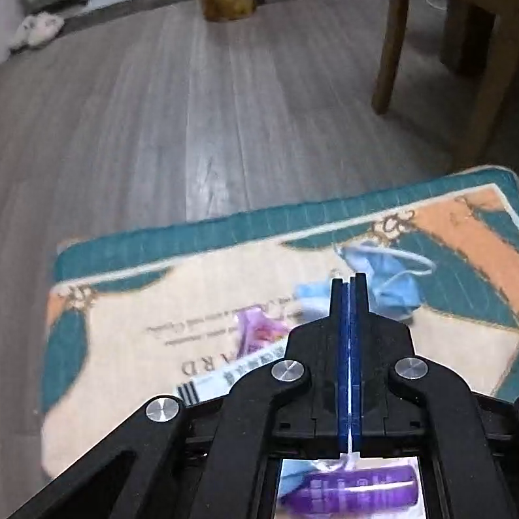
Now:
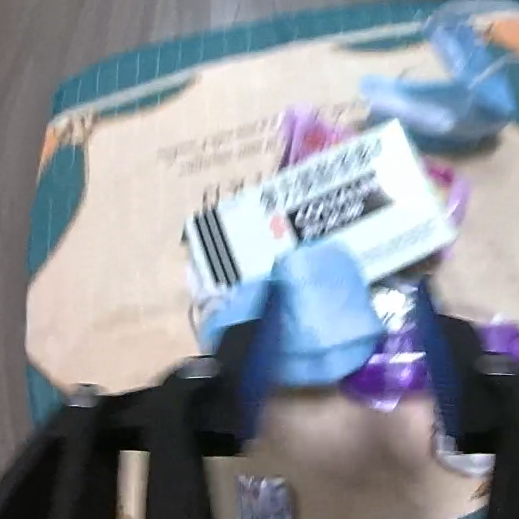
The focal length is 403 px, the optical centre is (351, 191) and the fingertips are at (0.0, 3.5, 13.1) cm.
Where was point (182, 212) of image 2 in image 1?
[167, 378]
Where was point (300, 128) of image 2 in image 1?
[251, 327]
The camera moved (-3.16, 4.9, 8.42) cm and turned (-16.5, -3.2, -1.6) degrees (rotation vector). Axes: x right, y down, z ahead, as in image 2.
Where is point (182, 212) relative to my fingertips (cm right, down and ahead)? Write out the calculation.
Match in image 1: (167, 378)
Lens distortion: too large to triangulate
Depth ≈ 23.8 cm
Right of the camera ≈ -10.7 cm
Down from the camera ≈ 1.3 cm
Offset = (right, down, depth) - fingertips = (-10.7, 1.3, 23.8) - (0.0, 3.5, 13.1) = (-10.7, -2.2, 10.7) cm
Would the fingertips close on that exact spot? no
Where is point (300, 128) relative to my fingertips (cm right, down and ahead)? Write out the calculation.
Match in image 1: (251, 327)
Lens distortion: too large to triangulate
Depth ≈ 22.4 cm
Right of the camera = (x - centre x) × depth / focal length = (300 - 351) × 22.4 / 403 = -2.8 cm
Down from the camera = (y - centre y) × depth / focal length = (128 - 191) × 22.4 / 403 = -3.5 cm
Offset = (right, down, depth) - fingertips = (-2.8, -3.5, 22.4) - (0.0, 3.5, 13.1) = (-2.8, -7.0, 9.3) cm
Would the fingertips close on that exact spot? no
